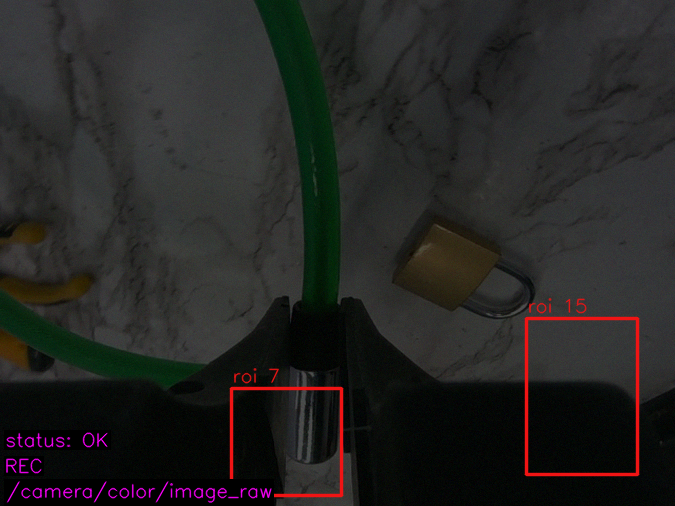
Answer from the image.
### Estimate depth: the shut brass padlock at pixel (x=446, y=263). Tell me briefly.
It's about 17.0 cm away.

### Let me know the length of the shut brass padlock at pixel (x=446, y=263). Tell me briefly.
I'd put the shut brass padlock at pixel (x=446, y=263) at 6.0 cm.

